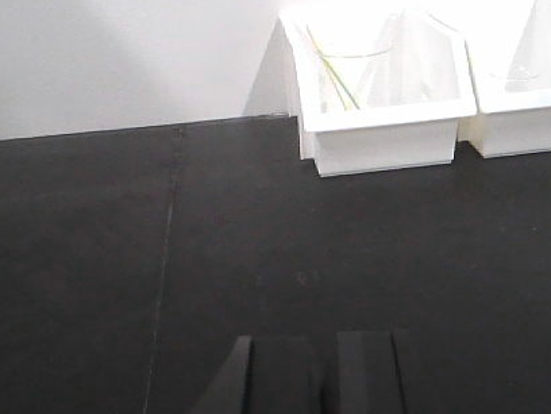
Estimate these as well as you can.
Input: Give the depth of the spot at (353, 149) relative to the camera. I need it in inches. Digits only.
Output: 24.2
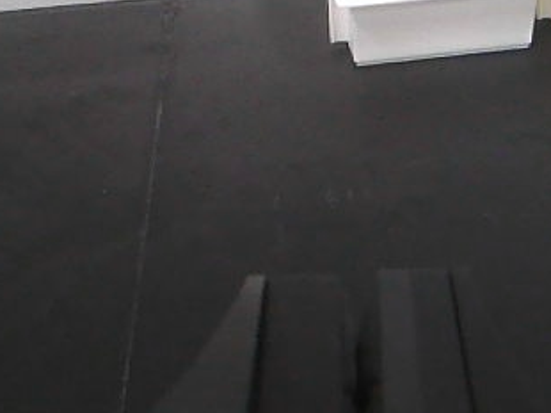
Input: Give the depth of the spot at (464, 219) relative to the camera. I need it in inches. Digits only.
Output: 17.5
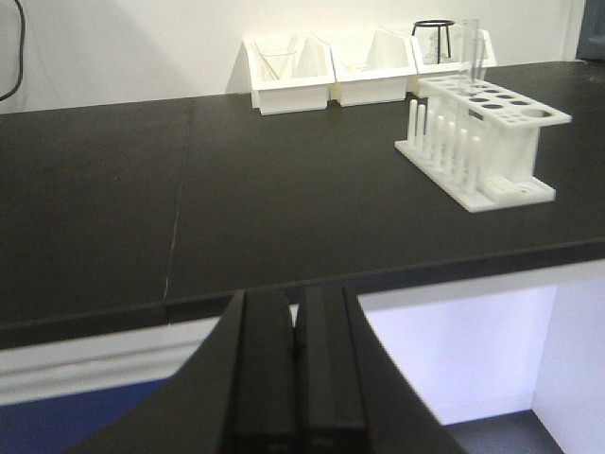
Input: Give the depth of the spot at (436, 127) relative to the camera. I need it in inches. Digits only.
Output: 23.6
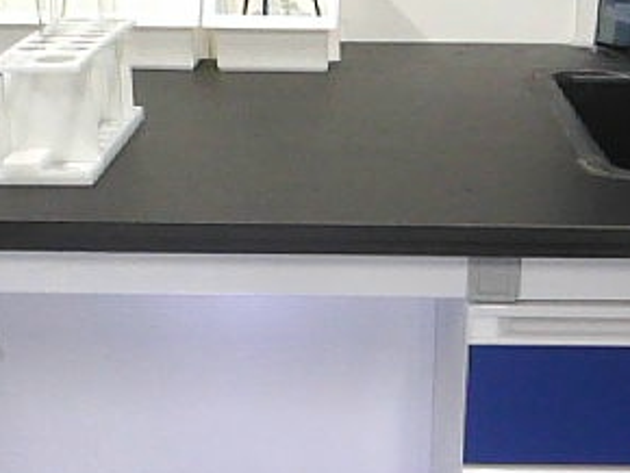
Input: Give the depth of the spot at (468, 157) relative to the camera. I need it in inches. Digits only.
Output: 36.9
